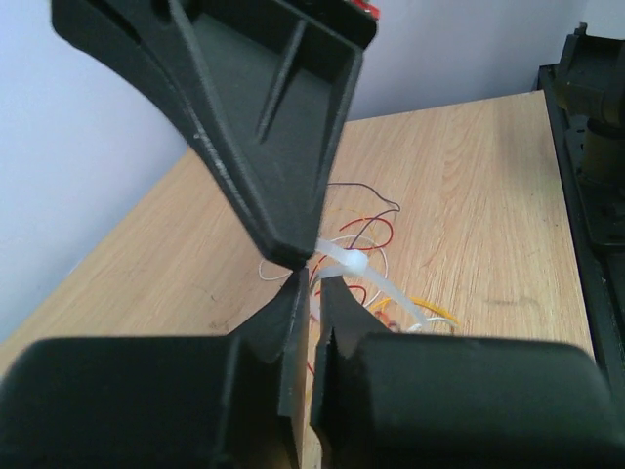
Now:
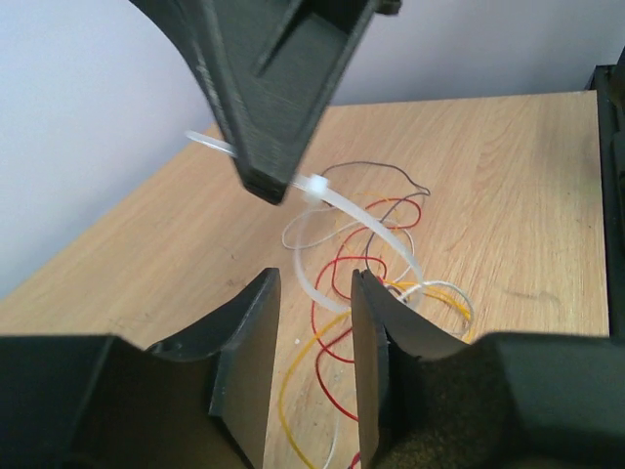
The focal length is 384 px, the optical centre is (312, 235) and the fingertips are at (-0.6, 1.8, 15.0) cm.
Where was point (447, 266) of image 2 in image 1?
[427, 281]
